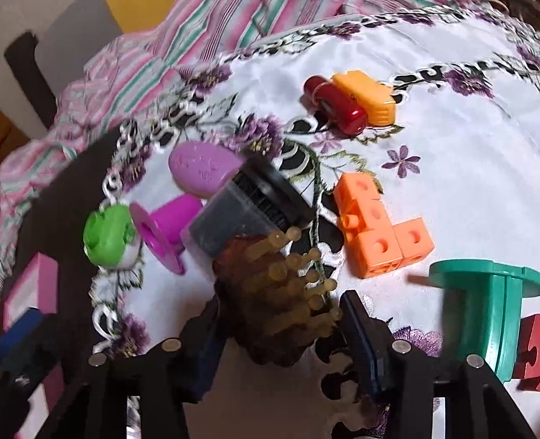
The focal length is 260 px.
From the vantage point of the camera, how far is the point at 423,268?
0.426ft

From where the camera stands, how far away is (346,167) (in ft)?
0.585

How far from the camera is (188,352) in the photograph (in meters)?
0.072

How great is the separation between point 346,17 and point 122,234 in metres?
0.459

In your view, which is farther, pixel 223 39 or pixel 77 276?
pixel 223 39

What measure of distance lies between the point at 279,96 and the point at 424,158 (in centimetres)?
15.2

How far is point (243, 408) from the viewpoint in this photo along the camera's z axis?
121mm

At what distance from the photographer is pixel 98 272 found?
0.211m

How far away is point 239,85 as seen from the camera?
0.273 metres

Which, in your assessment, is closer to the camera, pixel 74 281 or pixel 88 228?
pixel 88 228

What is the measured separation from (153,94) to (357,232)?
0.525 m

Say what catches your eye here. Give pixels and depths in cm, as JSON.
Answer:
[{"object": "black lid", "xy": [278, 188], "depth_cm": 12.7}, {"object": "teal spool", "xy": [487, 303], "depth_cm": 8.3}, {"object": "orange L-shaped block", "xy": [381, 231], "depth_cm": 12.9}, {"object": "brown spiky toy", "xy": [275, 299], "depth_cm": 9.8}]

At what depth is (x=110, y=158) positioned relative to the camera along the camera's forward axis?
30.5cm

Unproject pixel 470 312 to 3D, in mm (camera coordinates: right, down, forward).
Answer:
(97, 45, 93)

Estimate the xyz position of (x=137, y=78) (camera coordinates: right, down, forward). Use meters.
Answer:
(-0.299, -0.314, 0.465)

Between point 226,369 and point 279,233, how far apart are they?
3.66 inches

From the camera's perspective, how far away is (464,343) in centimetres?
9.0

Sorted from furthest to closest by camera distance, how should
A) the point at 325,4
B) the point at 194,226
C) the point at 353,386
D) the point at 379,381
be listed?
the point at 325,4
the point at 194,226
the point at 353,386
the point at 379,381
